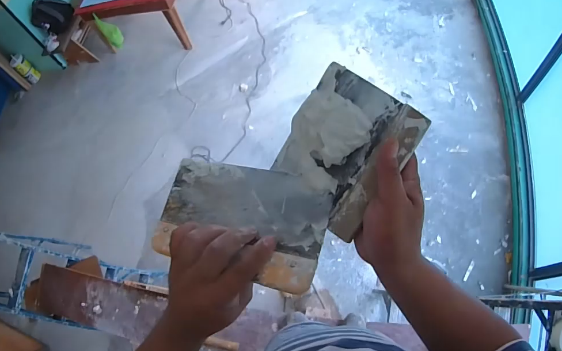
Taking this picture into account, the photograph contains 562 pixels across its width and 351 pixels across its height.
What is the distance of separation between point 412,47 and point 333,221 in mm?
2744

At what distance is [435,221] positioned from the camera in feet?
7.126

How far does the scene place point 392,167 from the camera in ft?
1.026

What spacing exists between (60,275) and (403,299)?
1641 millimetres

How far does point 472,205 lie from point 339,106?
2219 mm

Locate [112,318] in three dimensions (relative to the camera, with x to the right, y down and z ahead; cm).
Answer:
(-74.8, 64.0, 136.2)

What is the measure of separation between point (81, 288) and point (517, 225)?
2.599m

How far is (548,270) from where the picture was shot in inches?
70.18

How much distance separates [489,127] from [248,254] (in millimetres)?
2586

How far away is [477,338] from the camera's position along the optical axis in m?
0.320

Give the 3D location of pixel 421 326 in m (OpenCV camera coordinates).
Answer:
(0.160, 0.166, 0.345)

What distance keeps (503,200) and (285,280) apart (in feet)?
7.819

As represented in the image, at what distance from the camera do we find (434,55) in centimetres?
258.7

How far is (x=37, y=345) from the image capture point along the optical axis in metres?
2.136

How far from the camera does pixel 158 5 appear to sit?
2279mm

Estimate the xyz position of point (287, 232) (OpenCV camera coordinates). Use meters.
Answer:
(0.007, 0.057, 0.352)

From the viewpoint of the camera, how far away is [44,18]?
229.3cm

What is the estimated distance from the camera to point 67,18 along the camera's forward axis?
7.990 feet
